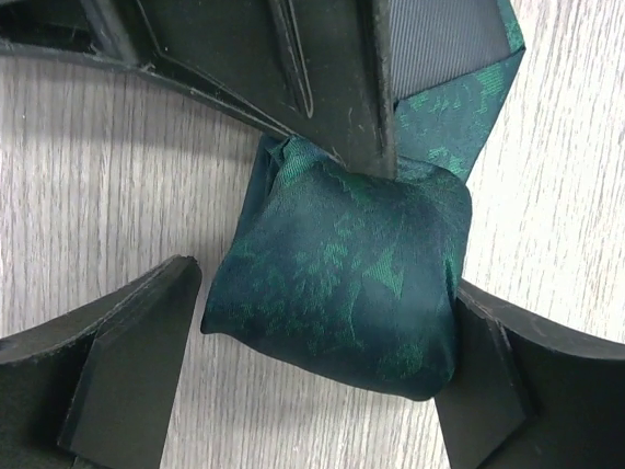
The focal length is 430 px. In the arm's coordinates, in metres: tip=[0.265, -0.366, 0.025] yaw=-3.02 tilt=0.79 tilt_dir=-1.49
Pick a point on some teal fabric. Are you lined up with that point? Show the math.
Teal fabric: at (337, 277)
Where the gripper would land if lowered vertically: (303, 267)
Gap right in the picture ≈ 0.007 m
Gap up in the picture ≈ 0.006 m (as if seen from straight overhead; perspective puts the point's pixel below the landing spot)
Picture right, in the arm's axes = (cos(yaw), sin(yaw)) = (cos(-3.02), sin(-3.02)) = (-0.993, -0.121)
Picture up, in the arm's axes = (-sin(yaw), cos(yaw)) = (0.121, -0.993)
Move = gap right × picture right + gap up × picture up = 0.007 × (-0.993, -0.121) + 0.006 × (0.121, -0.993) = (-0.006, -0.007) m
Target = tip + move = (0.265, -0.366) + (-0.006, -0.007) = (0.259, -0.373) m
Distance to move = √((-0.006)² + (-0.007)²) = 0.009 m
Lined up (within 0.02 m)? 0.009 < 0.02, so yes
